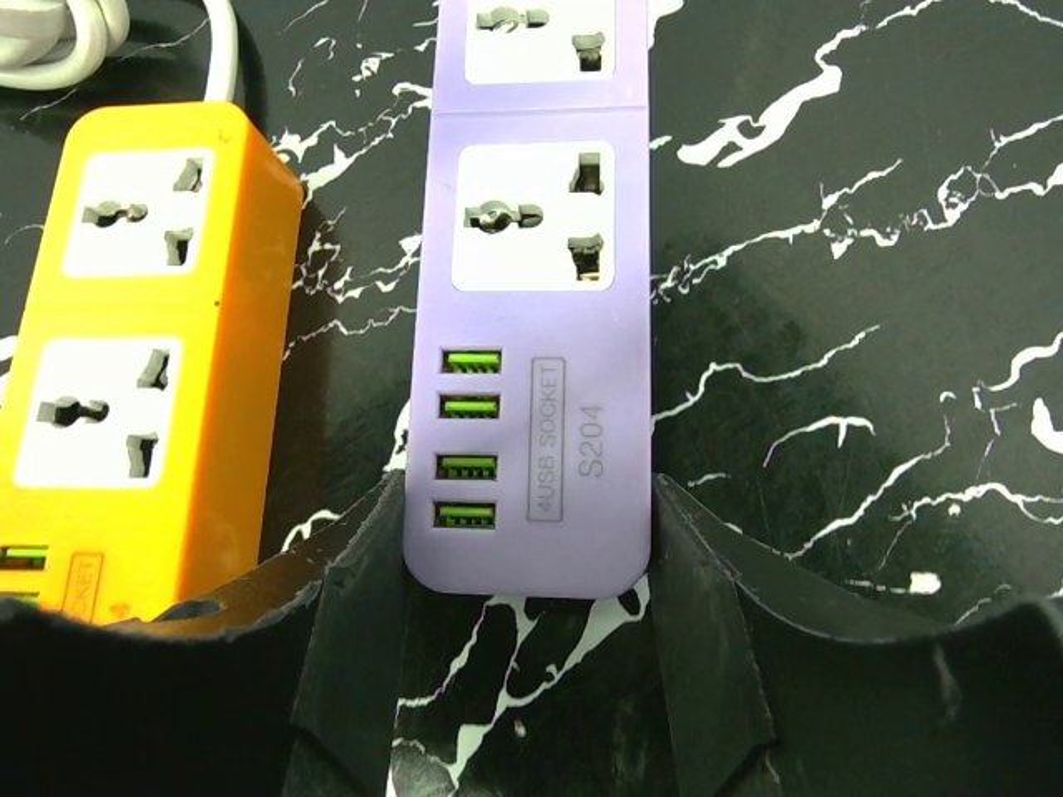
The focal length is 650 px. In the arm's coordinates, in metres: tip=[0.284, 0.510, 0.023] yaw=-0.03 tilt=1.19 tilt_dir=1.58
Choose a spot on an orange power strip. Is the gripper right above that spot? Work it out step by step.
Orange power strip: at (150, 299)
Going straight down, the gripper lands at: (530, 490)
Gap right in the image: about -0.085 m
Gap up in the image: about 0.041 m
Image right, in the arm's axes = (cos(yaw), sin(yaw)) = (cos(-0.03), sin(-0.03)) = (1.000, -0.030)
Image up, in the arm's axes = (-sin(yaw), cos(yaw)) = (0.030, 1.000)
Move = gap right * image right + gap up * image up = -0.085 * (1.000, -0.030) + 0.041 * (0.030, 1.000) = (-0.084, 0.044) m
New position = tip + move = (0.284, 0.510) + (-0.084, 0.044) = (0.200, 0.554) m
Length of the move = sqrt((-0.084)^2 + 0.044^2) = 0.095 m
Lined up (within 0.02 m)? 0.095 >= 0.02, so no
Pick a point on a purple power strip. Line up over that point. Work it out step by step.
Purple power strip: at (540, 249)
Going straight down, the gripper lands at: (530, 490)
Gap right in the image: about 0.005 m
Gap up in the image: about 0.044 m
Image right, in the arm's axes = (cos(yaw), sin(yaw)) = (cos(-0.03), sin(-0.03)) = (1.000, -0.030)
Image up, in the arm's axes = (-sin(yaw), cos(yaw)) = (0.030, 1.000)
Move = gap right * image right + gap up * image up = 0.005 * (1.000, -0.030) + 0.044 * (0.030, 1.000) = (0.006, 0.044) m
New position = tip + move = (0.284, 0.510) + (0.006, 0.044) = (0.290, 0.554) m
Length of the move = sqrt(0.006^2 + 0.044^2) = 0.044 m
Already lined up (within 0.02 m)? 0.044 >= 0.02, so no
